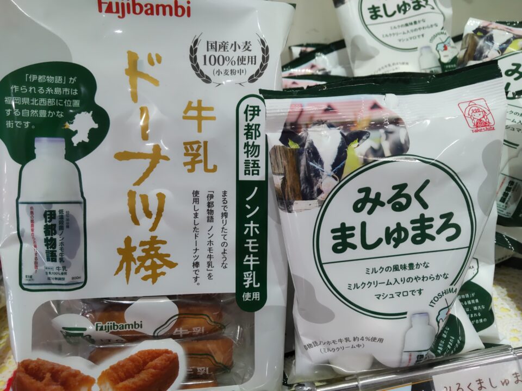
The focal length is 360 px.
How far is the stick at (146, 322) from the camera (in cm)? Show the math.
Edge pixels: (92, 323), (222, 314)
True span ≈ 8.5 cm
Apparent span = sqrt((222 - 92)^2 + (323 - 314)^2) = 130 px
Distance from the camera = focal length * true span / apparent span = 360 * 8.5 / 130 = 23.5 cm
